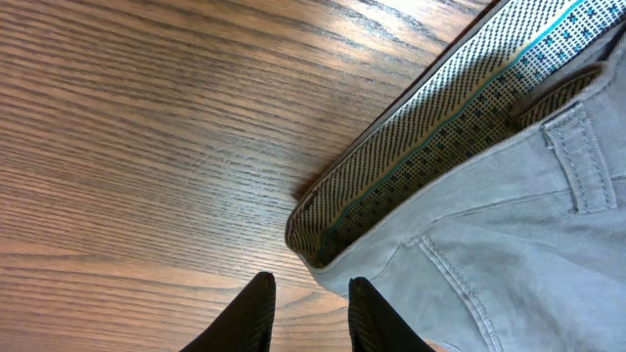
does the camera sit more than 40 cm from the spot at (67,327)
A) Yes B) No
B
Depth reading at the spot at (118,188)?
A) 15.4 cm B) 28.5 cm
A
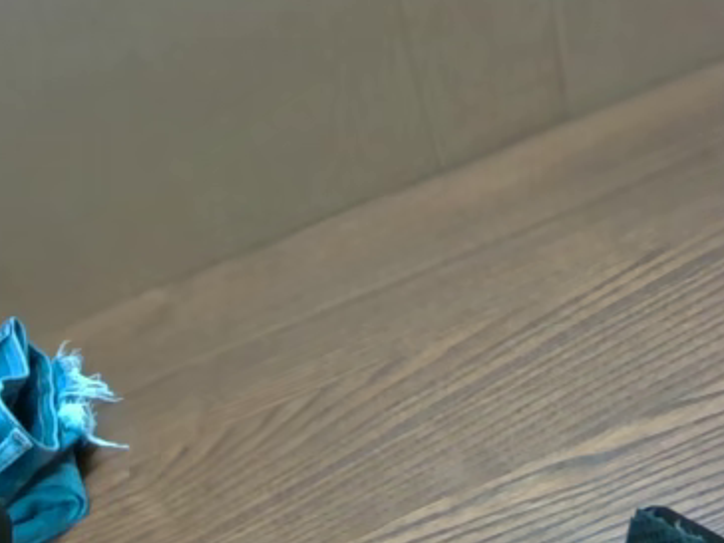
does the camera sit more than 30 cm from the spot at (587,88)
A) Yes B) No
A
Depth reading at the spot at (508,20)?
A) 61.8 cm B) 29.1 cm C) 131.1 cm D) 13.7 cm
A
